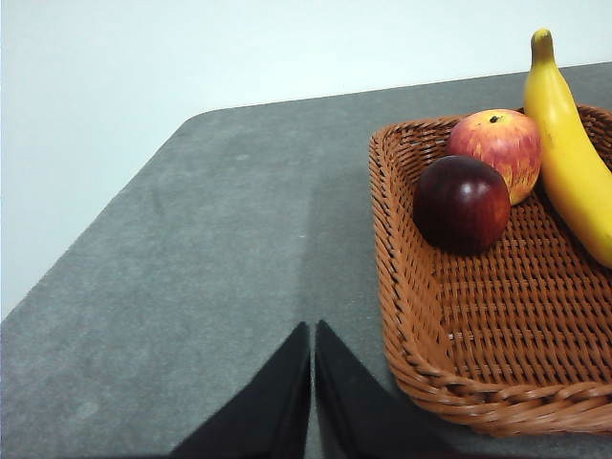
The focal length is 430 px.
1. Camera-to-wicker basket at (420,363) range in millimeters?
179
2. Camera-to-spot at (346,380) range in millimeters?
88
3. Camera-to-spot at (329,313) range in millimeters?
297
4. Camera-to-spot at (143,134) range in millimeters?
764
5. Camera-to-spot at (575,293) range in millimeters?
267
